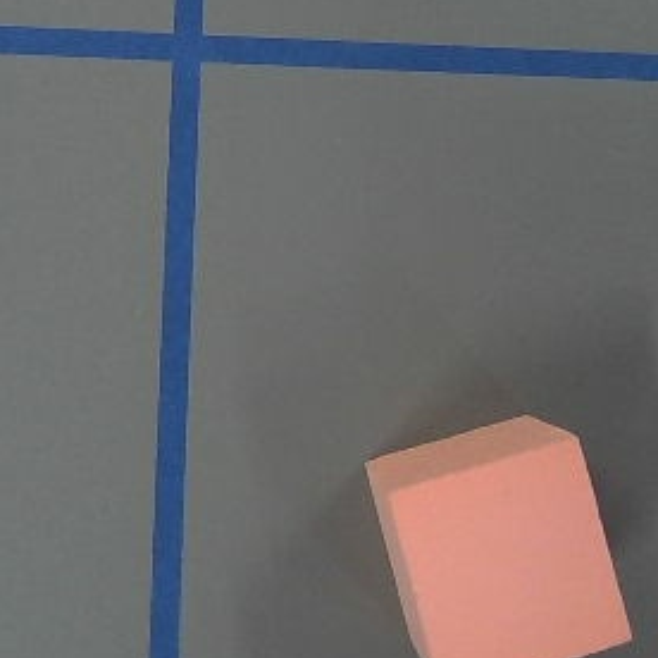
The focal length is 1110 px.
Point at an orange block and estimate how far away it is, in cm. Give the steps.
Position in the image: (489, 511)
Endpoints: (397, 582), (602, 525)
Size in pixels = √((602 − 397)² + (582 − 525)²) = 213 px
Physical size ≈ 6.3 cm
Depth = focal length × physical size ÷ size in pixels = 1110 × 6.3 ÷ 213 = 32.8 cm
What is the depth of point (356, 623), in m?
0.379
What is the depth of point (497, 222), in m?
0.396
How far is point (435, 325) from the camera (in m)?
0.391
